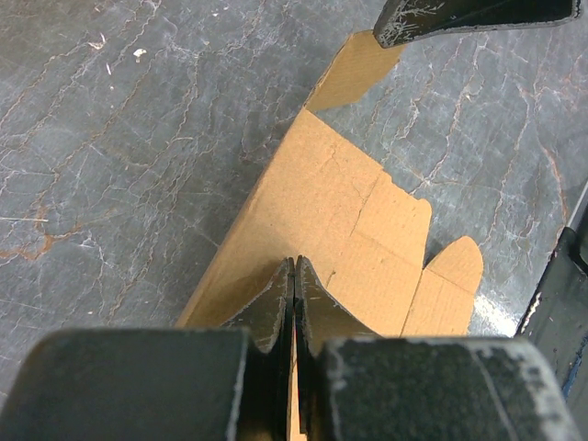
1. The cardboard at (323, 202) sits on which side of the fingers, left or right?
right
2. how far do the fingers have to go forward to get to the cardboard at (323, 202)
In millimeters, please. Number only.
29
